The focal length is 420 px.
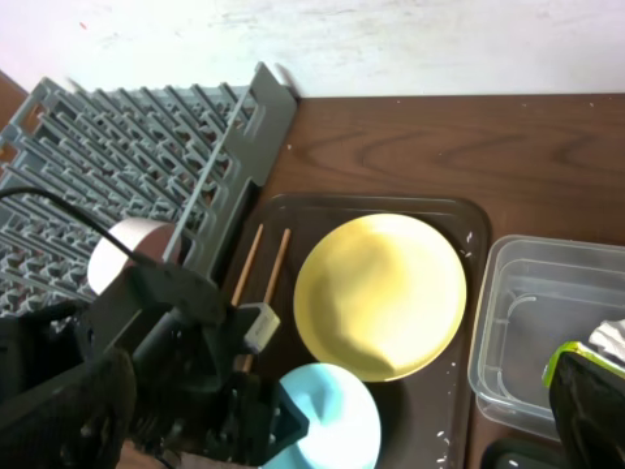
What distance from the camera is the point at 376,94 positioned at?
603mm

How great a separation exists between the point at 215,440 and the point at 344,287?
0.717ft

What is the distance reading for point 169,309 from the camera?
25.8 centimetres

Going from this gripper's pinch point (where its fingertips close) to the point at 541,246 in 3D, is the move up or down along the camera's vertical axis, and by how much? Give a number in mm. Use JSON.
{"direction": "up", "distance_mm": 24}

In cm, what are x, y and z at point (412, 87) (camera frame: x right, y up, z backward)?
(13.7, 20.1, -57.0)

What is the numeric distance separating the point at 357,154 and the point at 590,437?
20.22 inches

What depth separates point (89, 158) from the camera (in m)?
0.731

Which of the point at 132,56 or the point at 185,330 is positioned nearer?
the point at 185,330

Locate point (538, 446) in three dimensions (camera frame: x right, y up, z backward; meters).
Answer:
(0.190, -0.178, -0.342)

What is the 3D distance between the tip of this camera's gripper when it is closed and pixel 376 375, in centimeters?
34.6

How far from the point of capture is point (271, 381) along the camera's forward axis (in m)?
0.355

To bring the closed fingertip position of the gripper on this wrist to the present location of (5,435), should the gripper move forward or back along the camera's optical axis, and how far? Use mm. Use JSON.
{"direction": "back", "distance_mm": 29}

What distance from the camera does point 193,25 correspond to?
23.87 inches

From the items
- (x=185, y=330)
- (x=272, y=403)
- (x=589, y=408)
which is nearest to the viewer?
(x=589, y=408)

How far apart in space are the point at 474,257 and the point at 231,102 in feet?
1.312

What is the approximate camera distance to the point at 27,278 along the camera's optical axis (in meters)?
0.663

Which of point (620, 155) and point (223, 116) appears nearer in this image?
point (620, 155)

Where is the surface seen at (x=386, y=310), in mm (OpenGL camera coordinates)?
(79, -81, -449)

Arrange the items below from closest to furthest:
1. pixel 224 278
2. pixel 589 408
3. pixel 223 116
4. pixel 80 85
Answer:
1. pixel 589 408
2. pixel 224 278
3. pixel 223 116
4. pixel 80 85

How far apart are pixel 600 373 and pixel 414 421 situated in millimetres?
348

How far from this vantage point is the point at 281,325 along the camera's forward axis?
0.490 metres

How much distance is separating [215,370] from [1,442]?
22.7cm

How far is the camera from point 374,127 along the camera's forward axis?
0.583 m

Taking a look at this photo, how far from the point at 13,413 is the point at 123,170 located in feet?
2.313

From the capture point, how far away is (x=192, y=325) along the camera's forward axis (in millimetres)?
268

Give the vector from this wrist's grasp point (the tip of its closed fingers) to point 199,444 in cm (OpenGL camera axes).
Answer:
(-8.6, -11.7, -21.4)

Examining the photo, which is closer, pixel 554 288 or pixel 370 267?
pixel 554 288
